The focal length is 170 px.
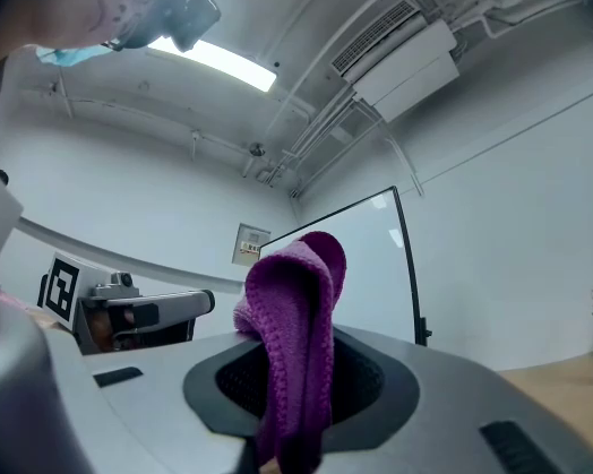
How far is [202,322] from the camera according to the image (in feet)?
5.649

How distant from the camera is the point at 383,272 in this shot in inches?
25.34

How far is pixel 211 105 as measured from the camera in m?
1.712

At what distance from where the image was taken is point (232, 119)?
6.239ft

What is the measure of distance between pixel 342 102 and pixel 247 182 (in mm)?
1704

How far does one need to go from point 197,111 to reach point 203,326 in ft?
8.617

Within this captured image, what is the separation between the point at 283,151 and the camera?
2.099 m

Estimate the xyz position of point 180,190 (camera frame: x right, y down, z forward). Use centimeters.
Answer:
(-148.6, -59.7, 194.4)

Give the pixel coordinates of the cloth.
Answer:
[294,330]

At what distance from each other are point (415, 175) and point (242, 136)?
2153 mm

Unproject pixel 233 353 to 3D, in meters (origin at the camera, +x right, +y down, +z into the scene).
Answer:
(-0.028, 0.050, 0.063)

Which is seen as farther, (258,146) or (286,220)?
(286,220)

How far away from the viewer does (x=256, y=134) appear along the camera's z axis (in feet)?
6.928

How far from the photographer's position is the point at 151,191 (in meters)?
1.732

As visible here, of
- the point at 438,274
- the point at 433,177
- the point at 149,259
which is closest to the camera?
the point at 438,274

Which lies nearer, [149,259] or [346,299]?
[346,299]

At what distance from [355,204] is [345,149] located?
1510 millimetres

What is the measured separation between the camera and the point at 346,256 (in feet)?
2.662
